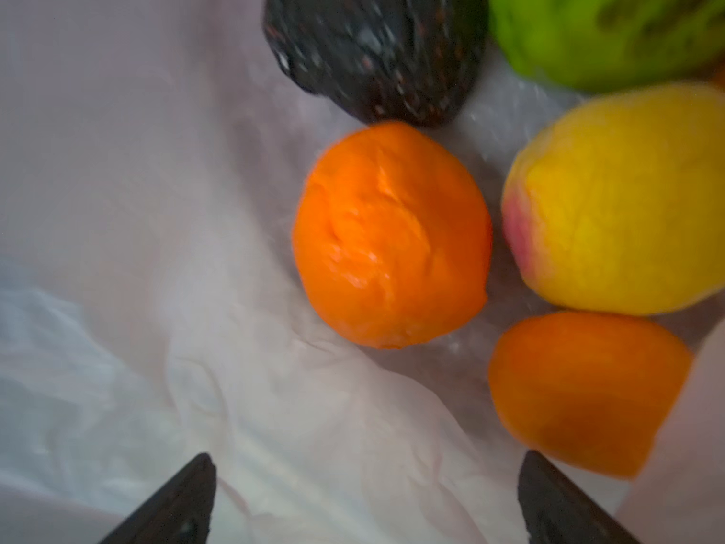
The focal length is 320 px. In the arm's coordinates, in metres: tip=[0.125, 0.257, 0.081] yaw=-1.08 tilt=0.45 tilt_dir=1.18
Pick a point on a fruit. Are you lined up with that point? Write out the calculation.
Fruit: at (641, 190)
Spot straight below the gripper: (409, 377)
Offset right in the picture ≈ 0.066 m
Offset up in the picture ≈ 0.076 m
Picture right, in the arm's axes = (cos(yaw), sin(yaw)) = (cos(-1.08), sin(-1.08)) = (0.471, -0.882)
Picture up, in the arm's axes = (-sin(yaw), cos(yaw)) = (0.882, 0.471)
Move = offset right * picture right + offset up * picture up = 0.066 * (0.471, -0.882) + 0.076 * (0.882, 0.471) = (0.098, -0.022) m
Goal = tip + move = (0.125, 0.257) + (0.098, -0.022) = (0.223, 0.235) m
Distance to move = sqrt(0.098^2 + (-0.022)^2) = 0.100 m
Lined up (within 0.02 m)? 0.100 >= 0.02, so no
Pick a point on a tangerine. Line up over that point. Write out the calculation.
Tangerine: at (587, 374)
Spot straight below the gripper: (409, 377)
Offset right in the picture ≈ 0.061 m
Offset up in the picture ≈ 0.027 m
Picture right, in the arm's axes = (cos(yaw), sin(yaw)) = (cos(-1.08), sin(-1.08)) = (0.471, -0.882)
Picture up, in the arm's axes = (-sin(yaw), cos(yaw)) = (0.882, 0.471)
Move = offset right * picture right + offset up * picture up = 0.061 * (0.471, -0.882) + 0.027 * (0.882, 0.471) = (0.053, -0.041) m
Goal = tip + move = (0.125, 0.257) + (0.053, -0.041) = (0.178, 0.216) m
Distance to move = sqrt(0.053^2 + (-0.041)^2) = 0.067 m
Lined up to begin with (within 0.02 m)? 0.067 >= 0.02, so no
